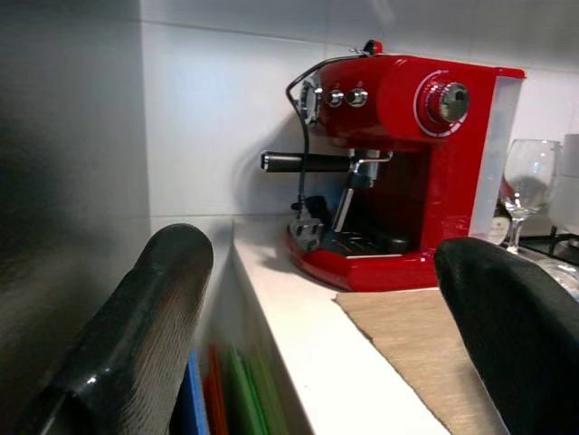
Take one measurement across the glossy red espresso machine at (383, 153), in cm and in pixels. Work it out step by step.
Actual size ≈ 26.3 cm
Opposite edges: (353, 290), (406, 55)
Apparent size = √((406 − 353)² + (290 − 55)²) = 241 px
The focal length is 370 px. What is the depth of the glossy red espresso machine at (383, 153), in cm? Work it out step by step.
Depth = focal length × actual size / apparent size = 370 × 26.3 / 241 = 40.4 cm
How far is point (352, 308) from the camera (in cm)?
38.7
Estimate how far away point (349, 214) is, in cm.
57.1
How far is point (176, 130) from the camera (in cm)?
55.1
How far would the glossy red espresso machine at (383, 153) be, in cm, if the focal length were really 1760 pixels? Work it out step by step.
Depth = focal length × actual size / apparent size = 1760 × 26.3 / 241 = 192.1 cm
